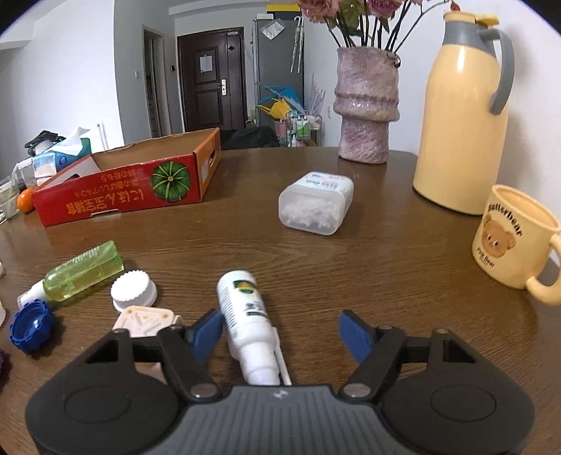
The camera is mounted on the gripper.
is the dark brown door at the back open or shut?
Shut
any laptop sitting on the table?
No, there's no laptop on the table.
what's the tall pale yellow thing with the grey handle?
It's a pitcher-style jug or thermos.
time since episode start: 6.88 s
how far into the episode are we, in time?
We're 6.88 s into the episode.
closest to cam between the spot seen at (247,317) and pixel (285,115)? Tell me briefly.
Looks like the spot seen at (247,317).
